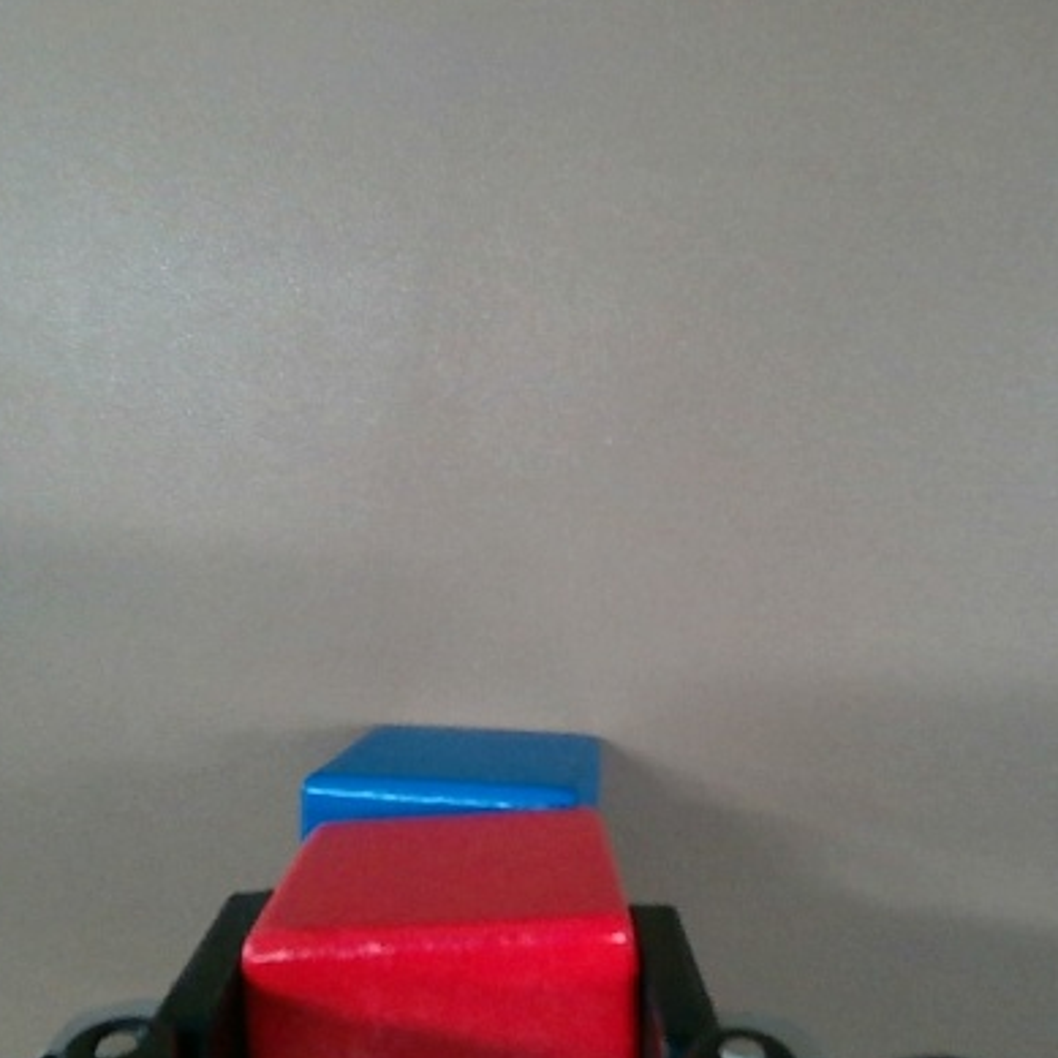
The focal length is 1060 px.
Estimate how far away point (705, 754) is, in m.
0.225
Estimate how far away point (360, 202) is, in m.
0.229
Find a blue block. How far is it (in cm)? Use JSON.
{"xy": [401, 768], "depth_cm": 19.4}
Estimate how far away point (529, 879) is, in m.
0.144
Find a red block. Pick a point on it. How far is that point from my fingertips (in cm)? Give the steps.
Where the fingertips would meet: pixel (462, 958), depth ≈ 16.4 cm
Red block: pixel (444, 966), depth ≈ 12.9 cm
Ahead = object depth - fingertip depth = 12.9 - 16.4 = -3.5 cm
Right of the fingertips ≈ 0.0 cm
Down from the fingertips ≈ -1.2 cm
Total distance = √(ahead² + right² + down²) = √((-3.5)² + 0.0² + (-1.2)²) = 3.7 cm
